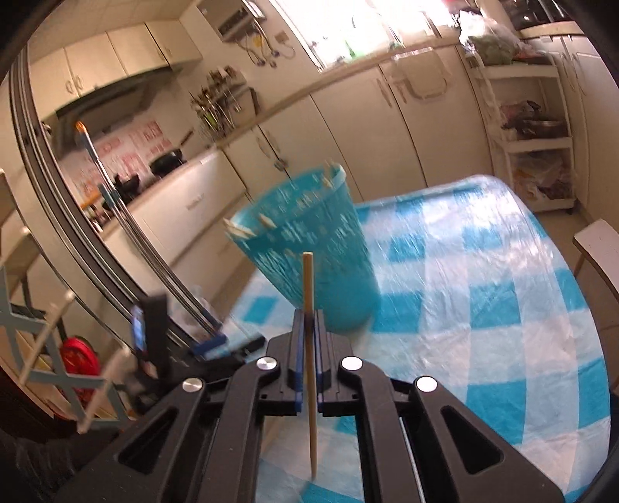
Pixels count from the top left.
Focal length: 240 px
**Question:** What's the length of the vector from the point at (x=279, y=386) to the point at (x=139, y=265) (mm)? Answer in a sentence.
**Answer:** From the point at (x=279, y=386) to the point at (x=139, y=265) it is 1173 millimetres.

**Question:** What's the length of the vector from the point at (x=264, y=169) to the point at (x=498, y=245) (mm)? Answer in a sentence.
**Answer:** From the point at (x=264, y=169) to the point at (x=498, y=245) it is 1348 millimetres.

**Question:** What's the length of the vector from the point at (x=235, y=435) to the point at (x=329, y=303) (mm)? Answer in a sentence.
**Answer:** From the point at (x=235, y=435) to the point at (x=329, y=303) it is 192 millimetres.

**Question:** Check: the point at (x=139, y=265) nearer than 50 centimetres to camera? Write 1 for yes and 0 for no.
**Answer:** 0

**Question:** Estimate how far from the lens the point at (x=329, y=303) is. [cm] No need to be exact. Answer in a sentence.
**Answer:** From the viewpoint of this photo, the point at (x=329, y=303) is 23 centimetres away.

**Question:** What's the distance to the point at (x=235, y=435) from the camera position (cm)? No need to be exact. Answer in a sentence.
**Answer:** The point at (x=235, y=435) lies at roughly 5 centimetres from the camera.

